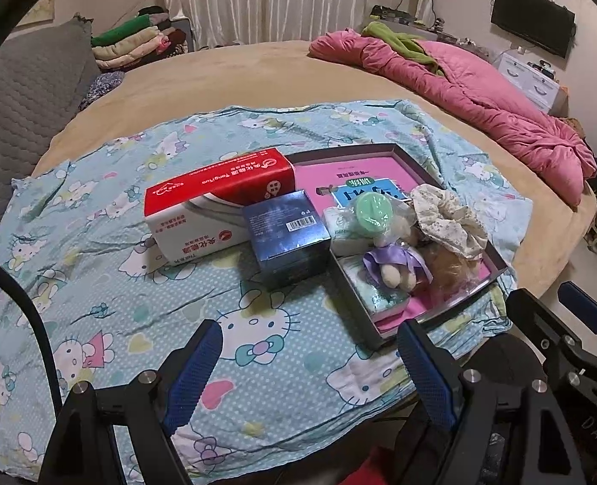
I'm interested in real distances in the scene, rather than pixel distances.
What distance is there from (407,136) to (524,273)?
0.367 m

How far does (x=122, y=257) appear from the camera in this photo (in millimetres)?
307

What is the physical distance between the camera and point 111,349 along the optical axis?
21.9cm

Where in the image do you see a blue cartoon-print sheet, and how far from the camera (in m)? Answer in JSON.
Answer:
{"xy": [102, 227], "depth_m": 0.331}

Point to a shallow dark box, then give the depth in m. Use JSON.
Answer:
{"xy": [499, 272], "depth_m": 0.271}

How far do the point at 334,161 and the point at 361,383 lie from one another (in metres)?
0.343

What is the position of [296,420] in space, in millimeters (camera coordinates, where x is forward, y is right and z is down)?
(203, -4, 166)

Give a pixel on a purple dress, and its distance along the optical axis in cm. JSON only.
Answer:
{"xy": [393, 258], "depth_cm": 23.9}

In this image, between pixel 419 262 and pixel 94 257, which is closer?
pixel 419 262

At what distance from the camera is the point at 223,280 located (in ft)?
0.960

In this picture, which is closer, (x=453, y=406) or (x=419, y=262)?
(x=453, y=406)

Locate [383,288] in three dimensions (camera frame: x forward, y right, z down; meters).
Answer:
(0.246, 0.084, 0.045)

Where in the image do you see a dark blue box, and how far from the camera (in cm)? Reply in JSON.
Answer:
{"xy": [287, 238], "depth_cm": 25.3}

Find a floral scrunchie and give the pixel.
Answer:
[446,216]

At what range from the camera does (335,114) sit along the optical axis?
579 mm

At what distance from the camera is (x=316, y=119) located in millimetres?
557

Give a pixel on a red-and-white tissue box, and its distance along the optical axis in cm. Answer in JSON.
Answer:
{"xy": [212, 201], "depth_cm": 26.8}

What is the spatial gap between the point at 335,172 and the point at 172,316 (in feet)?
1.050

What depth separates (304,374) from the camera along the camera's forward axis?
0.735 feet

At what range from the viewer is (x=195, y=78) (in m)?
0.804

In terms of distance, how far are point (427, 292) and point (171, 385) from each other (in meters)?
0.286

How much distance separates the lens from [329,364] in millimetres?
230

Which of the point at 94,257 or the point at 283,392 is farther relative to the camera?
the point at 94,257
